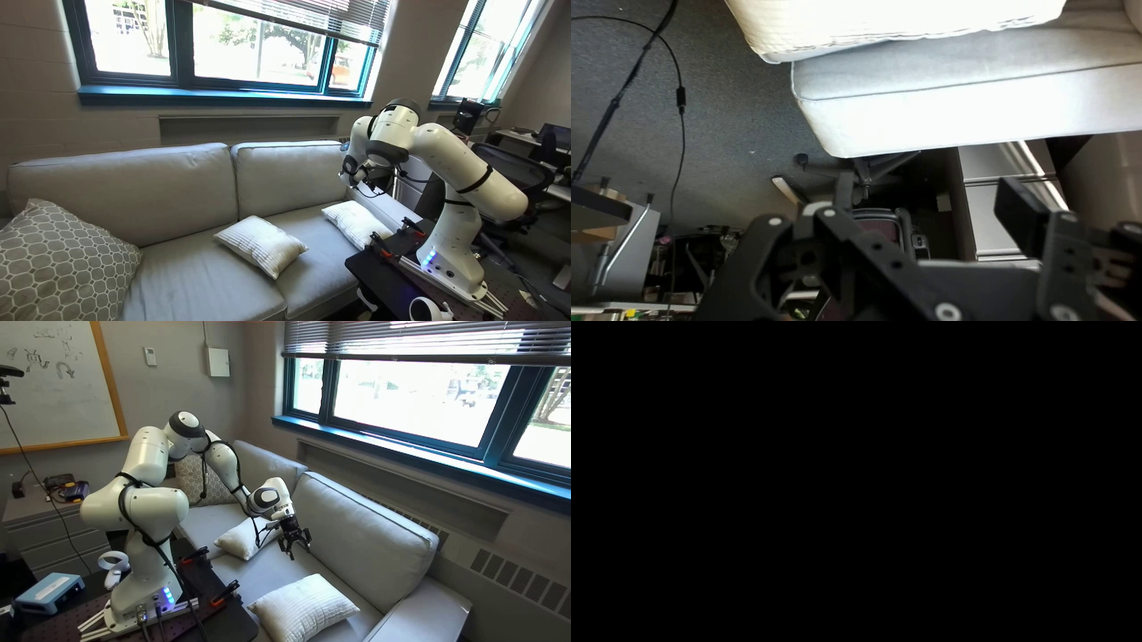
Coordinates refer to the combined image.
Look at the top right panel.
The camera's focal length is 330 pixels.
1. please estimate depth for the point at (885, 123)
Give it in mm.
636 mm
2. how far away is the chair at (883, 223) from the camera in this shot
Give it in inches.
58.1 in
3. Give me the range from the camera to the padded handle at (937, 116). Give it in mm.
630 mm
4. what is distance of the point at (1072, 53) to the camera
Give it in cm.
52.0 cm
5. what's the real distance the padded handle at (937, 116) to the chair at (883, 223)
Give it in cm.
92.4 cm
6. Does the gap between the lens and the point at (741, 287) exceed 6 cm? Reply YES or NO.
YES
